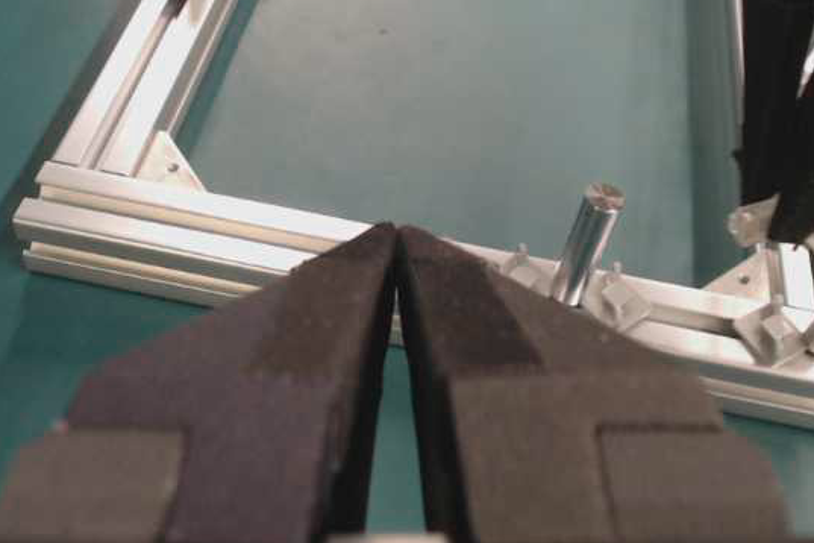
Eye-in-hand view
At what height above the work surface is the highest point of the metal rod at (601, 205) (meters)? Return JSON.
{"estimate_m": 0.077}
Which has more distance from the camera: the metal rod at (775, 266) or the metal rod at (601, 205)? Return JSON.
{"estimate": "metal rod at (775, 266)"}
